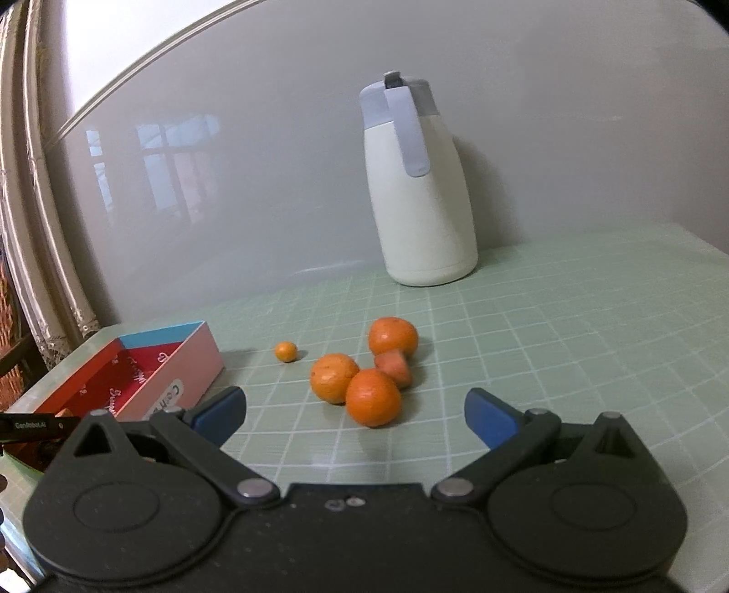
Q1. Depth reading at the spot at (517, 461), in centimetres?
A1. 6.5

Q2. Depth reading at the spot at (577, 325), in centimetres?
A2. 26.7

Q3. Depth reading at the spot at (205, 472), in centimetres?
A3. 6.0

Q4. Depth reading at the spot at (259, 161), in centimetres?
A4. 51.7

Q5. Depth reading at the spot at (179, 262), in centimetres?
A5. 62.3

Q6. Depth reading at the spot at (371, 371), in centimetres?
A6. 22.8

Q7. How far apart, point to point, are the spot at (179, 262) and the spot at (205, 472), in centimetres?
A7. 67.1

